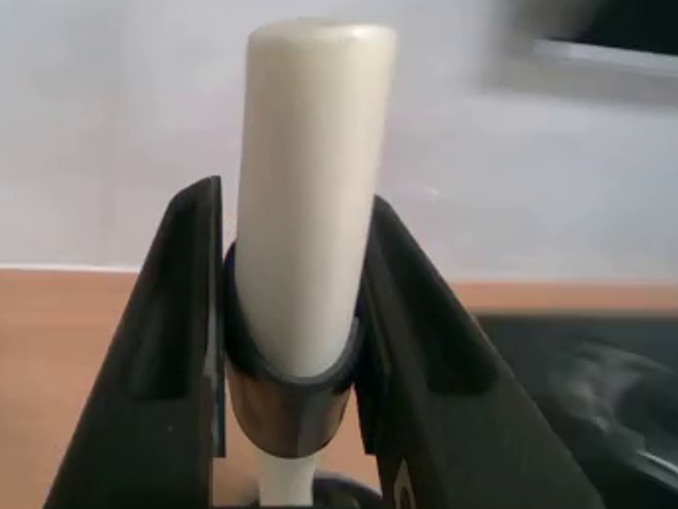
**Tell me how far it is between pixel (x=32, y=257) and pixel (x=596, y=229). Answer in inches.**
The straight-line distance between pixel (x=32, y=257) and pixel (x=596, y=229) is 33.2 inches.

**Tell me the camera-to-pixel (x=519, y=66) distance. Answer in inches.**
The camera sees pixel (x=519, y=66) at a depth of 31.8 inches.

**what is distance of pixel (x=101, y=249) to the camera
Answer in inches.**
Pixel (x=101, y=249) is at a depth of 30.8 inches.

